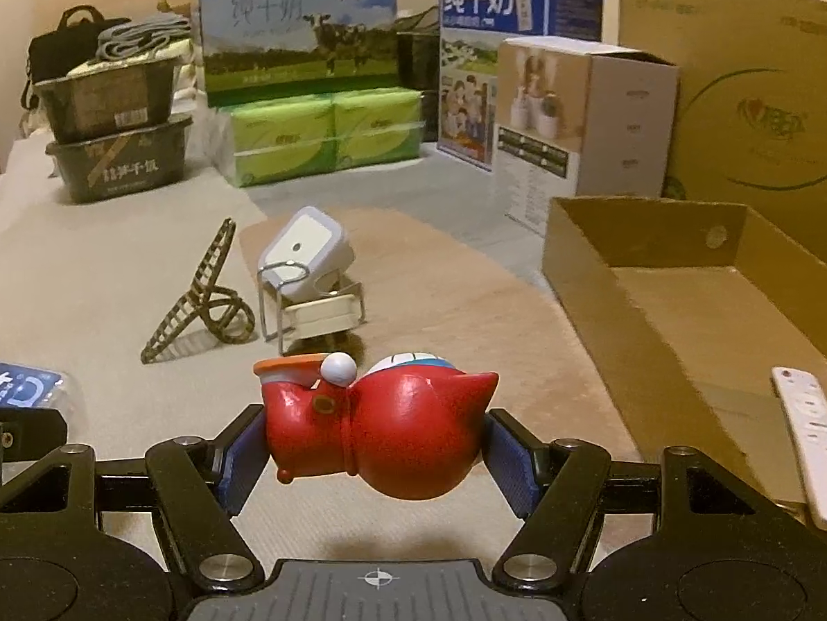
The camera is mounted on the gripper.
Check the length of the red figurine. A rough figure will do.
about 5 centimeters

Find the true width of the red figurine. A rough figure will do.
about 3 centimeters

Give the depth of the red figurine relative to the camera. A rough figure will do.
about 12 centimeters

